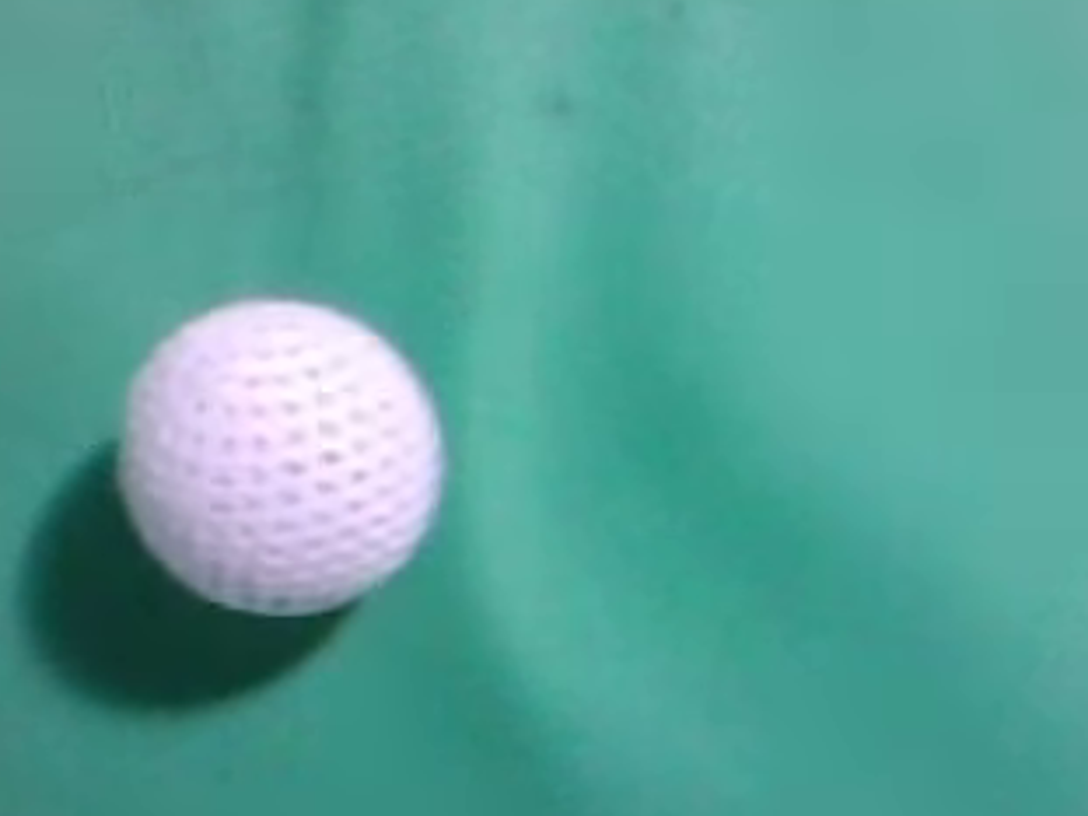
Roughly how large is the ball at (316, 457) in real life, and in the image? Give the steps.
Physical size ~ 4.0 cm
Endpoints: (120, 457), (442, 457)
Apparent size = 442 - 120 = 322 px
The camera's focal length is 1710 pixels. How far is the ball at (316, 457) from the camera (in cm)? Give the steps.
Distance from the camera = focal length * physical size / apparent size = 1710 * 4.0 / 322 = 21.2 cm
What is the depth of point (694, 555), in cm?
24.0
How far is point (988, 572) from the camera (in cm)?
23.8
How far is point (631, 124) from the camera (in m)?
0.25
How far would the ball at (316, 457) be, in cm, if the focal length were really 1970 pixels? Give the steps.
Distance from the camera = focal length * physical size / apparent size = 1970 * 4.0 / 322 = 24.5 cm
